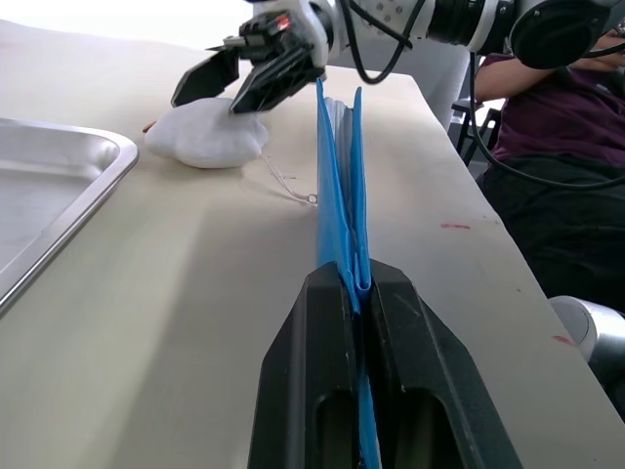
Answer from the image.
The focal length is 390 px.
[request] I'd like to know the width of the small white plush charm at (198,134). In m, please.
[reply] About 0.051 m.
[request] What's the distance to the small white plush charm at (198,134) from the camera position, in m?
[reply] It's roughly 0.271 m from the lens.
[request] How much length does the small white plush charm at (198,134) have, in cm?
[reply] That's around 8.7 cm.
